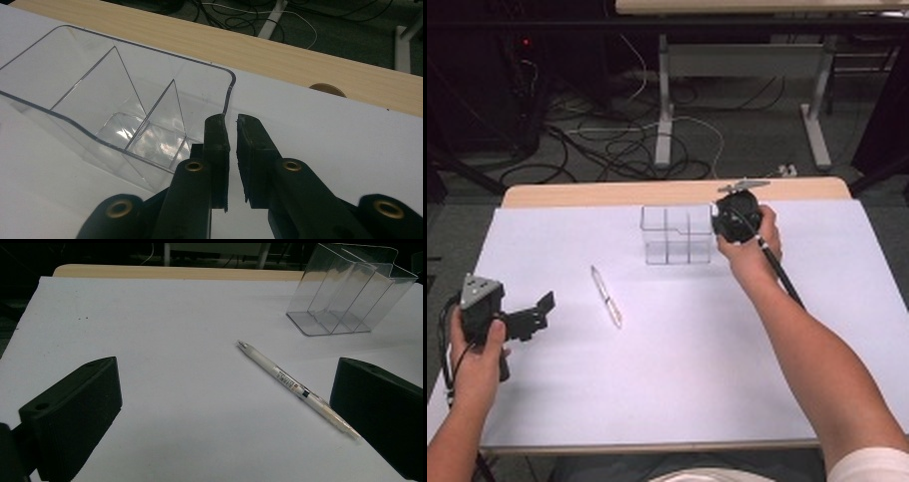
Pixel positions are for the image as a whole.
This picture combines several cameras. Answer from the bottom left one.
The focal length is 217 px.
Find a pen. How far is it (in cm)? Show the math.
Location: (293, 388)
Endpoints: (239, 340), (360, 438)
Size in pixels = √((360 - 239)² + (438 - 340)²) = 156 px
Real size ≈ 15.0 cm
Distance = focal length · real size / size in pixels = 217 · 15.0 / 156 = 20.9 cm
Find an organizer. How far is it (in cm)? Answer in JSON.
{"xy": [343, 294], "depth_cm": 25.4}
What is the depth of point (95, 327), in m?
0.24
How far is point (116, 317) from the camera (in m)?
0.26
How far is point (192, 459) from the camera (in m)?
0.16
